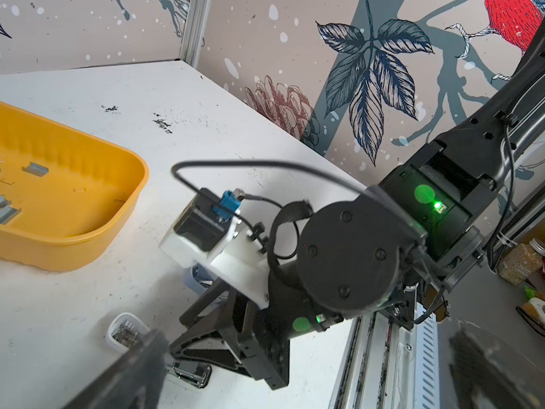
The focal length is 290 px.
Q1. By how much should the gripper move forward to bring its tips level with the yellow plastic tray located at [76, 205]? No need to be exact. Write numbers in words.
A1. ten inches

Q2. Should you shift left or right to be lined up with the yellow plastic tray located at [76, 205]?
A2. left

